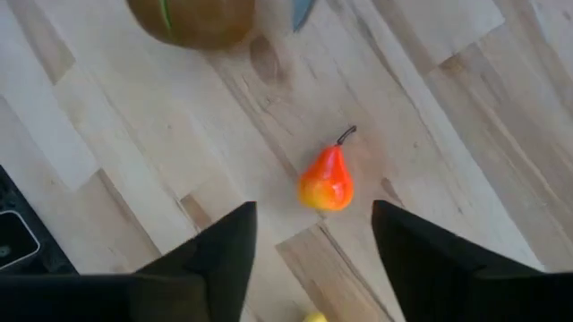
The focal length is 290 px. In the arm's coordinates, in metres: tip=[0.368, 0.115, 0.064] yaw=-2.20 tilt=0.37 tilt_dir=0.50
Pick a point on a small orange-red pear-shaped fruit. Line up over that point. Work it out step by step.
Small orange-red pear-shaped fruit: pixel (325, 182)
Going straight down, the gripper lands at: (346, 175)
Error right in the image ≈ -0.011 m
Error up in the image ≈ -0.004 m
Image right, in the arm's axes = (cos(yaw), sin(yaw)) = (cos(-2.20), sin(-2.20)) = (-0.589, -0.808)
Image up, in the arm's axes = (-sin(yaw), cos(yaw)) = (0.808, -0.589)
Move = error right × image right + error up × image up = -0.011 × (-0.589, -0.808) + (-0.004) × (0.808, -0.589) = (0.003, 0.011) m
Goal = tip + move = (0.368, 0.115) + (0.003, 0.011) = (0.371, 0.126) m
Distance to move = √(0.003² + 0.011²) = 0.011 m
Lined up already (within 0.02 m)? 0.011 < 0.02, so yes
